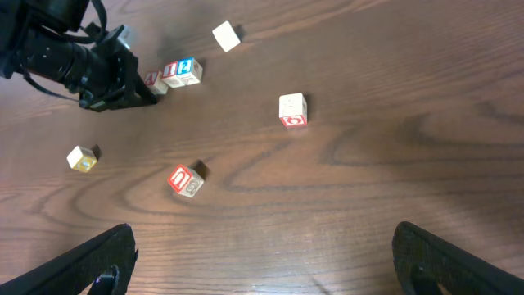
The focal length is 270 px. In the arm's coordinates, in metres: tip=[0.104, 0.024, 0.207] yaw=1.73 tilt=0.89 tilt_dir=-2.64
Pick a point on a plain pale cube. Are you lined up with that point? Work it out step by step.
Plain pale cube: pixel (226, 37)
Where the gripper would land if lowered vertically: (337, 252)
Error right in the image: about -0.140 m
Error up in the image: about 0.323 m
Image right, in the arm's axes = (cos(yaw), sin(yaw)) = (cos(1.73), sin(1.73)) = (-0.159, 0.987)
Image up, in the arm's axes = (-sin(yaw), cos(yaw)) = (-0.987, -0.159)
Move = error right * image right + error up * image up = -0.140 * (-0.159, 0.987) + 0.323 * (-0.987, -0.159) = (-0.297, -0.190) m
Target = tip + move = (0.104, 0.024) + (-0.297, -0.190) = (-0.193, -0.166) m
Distance to move = sqrt((-0.297)^2 + (-0.190)^2) = 0.353 m
Lined up (within 0.02 m)? 0.353 >= 0.02, so no
